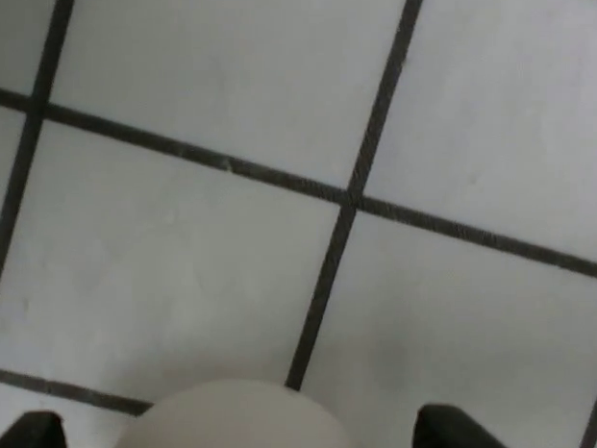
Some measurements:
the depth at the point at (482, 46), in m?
Roughly 0.133 metres from the viewpoint.

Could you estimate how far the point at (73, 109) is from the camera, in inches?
4.8 inches or so.

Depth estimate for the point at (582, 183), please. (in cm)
Estimated at 13.8 centimetres.

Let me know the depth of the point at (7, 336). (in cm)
I'd say 12.5 centimetres.

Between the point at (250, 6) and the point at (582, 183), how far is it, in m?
0.057 metres

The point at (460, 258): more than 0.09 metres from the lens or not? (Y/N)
Y

